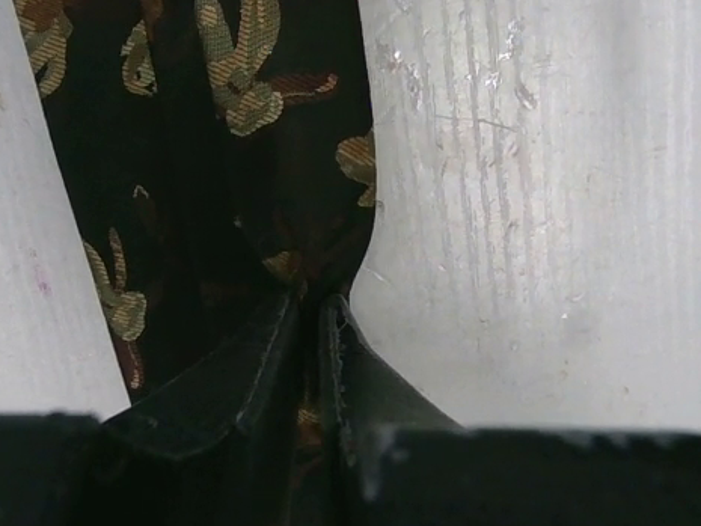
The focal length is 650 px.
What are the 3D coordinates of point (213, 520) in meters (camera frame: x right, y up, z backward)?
(-0.013, -0.024, -0.062)

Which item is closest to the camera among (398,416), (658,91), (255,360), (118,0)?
(398,416)

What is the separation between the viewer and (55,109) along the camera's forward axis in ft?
0.450

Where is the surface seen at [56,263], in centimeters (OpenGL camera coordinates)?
(-7.0, 0.0, -15.3)

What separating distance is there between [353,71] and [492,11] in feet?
0.111

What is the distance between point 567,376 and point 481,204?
54 mm

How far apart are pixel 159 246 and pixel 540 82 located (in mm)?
94

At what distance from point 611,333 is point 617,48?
7.2cm

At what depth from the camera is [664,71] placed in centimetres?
14.9

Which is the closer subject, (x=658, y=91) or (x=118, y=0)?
(x=118, y=0)

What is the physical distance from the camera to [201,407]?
0.265 ft

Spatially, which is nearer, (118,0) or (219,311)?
(118,0)

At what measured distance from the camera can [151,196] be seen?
0.142 meters

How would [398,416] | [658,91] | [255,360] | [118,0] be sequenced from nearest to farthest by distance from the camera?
[398,416], [255,360], [118,0], [658,91]

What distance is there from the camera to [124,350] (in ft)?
0.515

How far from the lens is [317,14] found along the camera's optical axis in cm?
13.2

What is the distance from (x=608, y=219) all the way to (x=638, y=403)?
5.5 cm

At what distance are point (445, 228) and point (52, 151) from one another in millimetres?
93

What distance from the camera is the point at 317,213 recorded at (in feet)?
0.470

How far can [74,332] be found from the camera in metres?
0.159

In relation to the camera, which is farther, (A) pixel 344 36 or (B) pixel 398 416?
(A) pixel 344 36

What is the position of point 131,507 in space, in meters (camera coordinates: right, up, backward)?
(-0.016, -0.018, -0.048)

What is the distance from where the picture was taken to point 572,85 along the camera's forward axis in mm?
148
